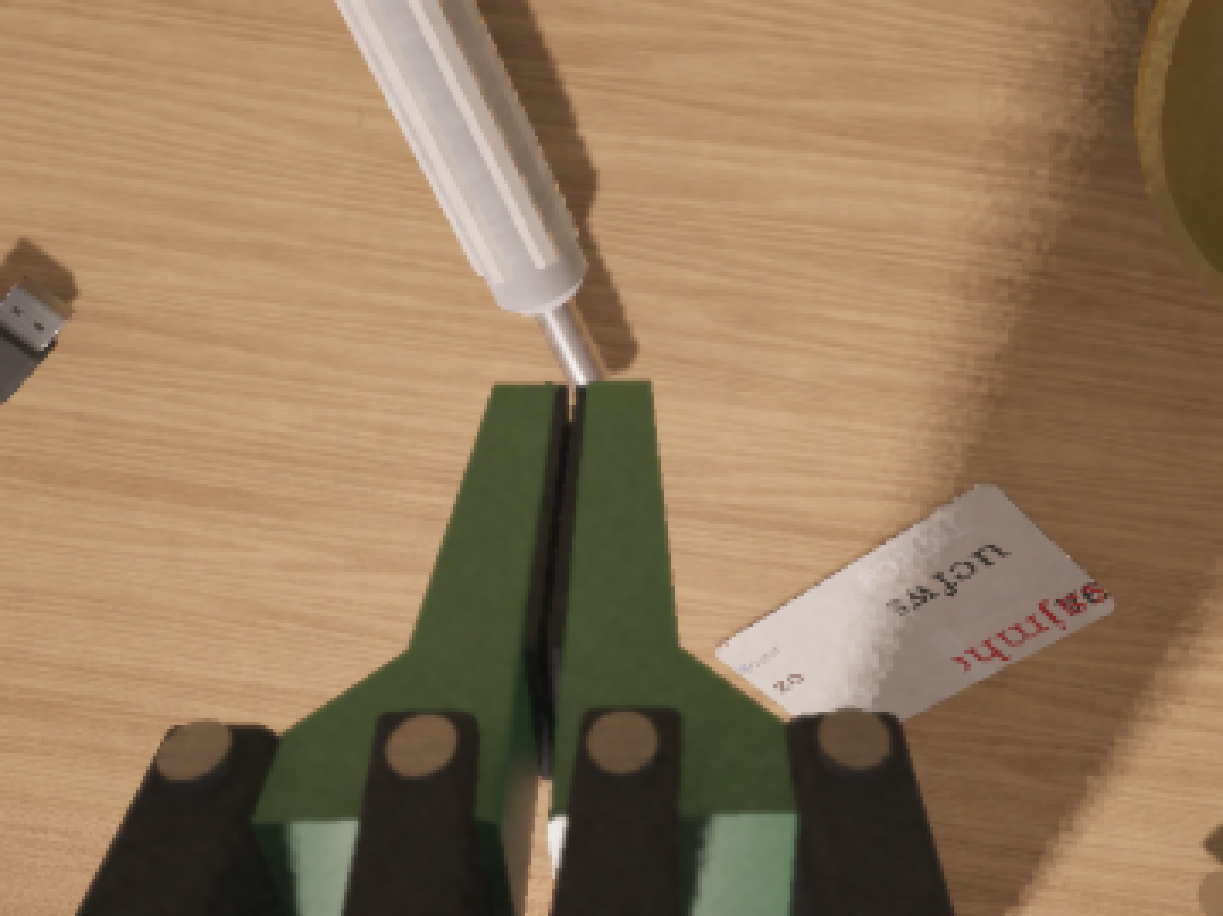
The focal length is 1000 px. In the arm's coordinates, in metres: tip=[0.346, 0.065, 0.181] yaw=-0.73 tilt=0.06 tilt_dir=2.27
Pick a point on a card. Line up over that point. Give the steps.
Card: pixel (921, 614)
Going straight down, the gripper lands at: (633, 141)
Offset right in the image ≈ 0.067 m
Offset up in the image ≈ -0.126 m
Image right, in the arm's axes = (cos(yaw), sin(yaw)) = (cos(-0.73), sin(-0.73)) = (0.745, -0.667)
Image up, in the arm's axes = (-sin(yaw), cos(yaw)) = (0.667, 0.745)
Move = offset right × image right + offset up × image up = 0.067 × (0.745, -0.667) + (-0.126) × (0.667, 0.745) = (-0.034, -0.139) m
New position = tip + move = (0.346, 0.065) + (-0.034, -0.139) = (0.312, -0.074) m
Distance to move = √((-0.034)² + (-0.139)²) = 0.143 m
Lined up to begin with (within 0.02 m)? 0.143 ≥ 0.02, so no
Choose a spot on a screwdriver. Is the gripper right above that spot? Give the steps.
Screwdriver: pixel (465, 124)
Going straight down, the gripper lands at: (633, 141)
Offset right in the image ≈ -0.027 m
Offset up in the image ≈ 0.011 m
Image right, in the arm's axes = (cos(yaw), sin(yaw)) = (cos(-0.73), sin(-0.73)) = (0.745, -0.667)
Image up, in the arm's axes = (-sin(yaw), cos(yaw)) = (0.667, 0.745)
Move = offset right × image right + offset up × image up = -0.027 × (0.745, -0.667) + 0.011 × (0.667, 0.745) = (-0.013, 0.026) m
New position = tip + move = (0.346, 0.065) + (-0.013, 0.026) = (0.333, 0.091) m
Distance to move = √((-0.013)² + 0.026²) = 0.029 m
Lined up (within 0.02 m)? 0.029 ≥ 0.02, so no
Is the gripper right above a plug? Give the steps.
Plug: pixel (5, 349)
Going straight down, the gripper lands at: (633, 141)
Offset right in the image ≈ -0.135 m
Offset up in the image ≈ -0.041 m
Image right, in the arm's axes = (cos(yaw), sin(yaw)) = (cos(-0.73), sin(-0.73)) = (0.745, -0.667)
Image up, in the arm's axes = (-sin(yaw), cos(yaw)) = (0.667, 0.745)
Move = offset right × image right + offset up × image up = -0.135 × (0.745, -0.667) + (-0.041) × (0.667, 0.745) = (-0.128, 0.060) m
New position = tip + move = (0.346, 0.065) + (-0.128, 0.060) = (0.218, 0.125) m
Distance to move = √((-0.128)² + 0.060²) = 0.141 m
Lined up (within 0.02 m)? 0.141 ≥ 0.02, so no
